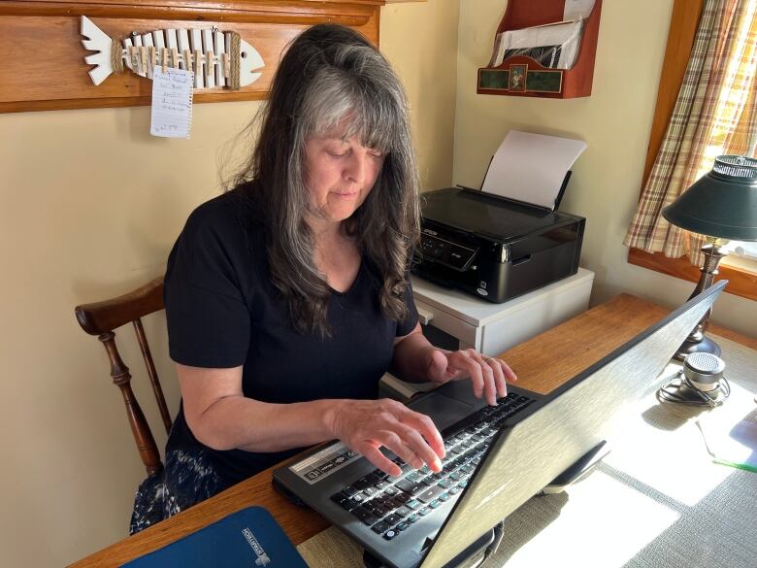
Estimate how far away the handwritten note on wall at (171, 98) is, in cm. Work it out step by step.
Edges: (173, 68), (170, 138)
Actual size ≈ 16.4 cm
Size in pixels = sqrt((173 - 170)^2 + (138 - 68)^2) = 70 px
Focal length ≈ 570 px
Depth = focal length * actual size / size in pixels = 570 * 16.4 / 70 = 133.5 cm
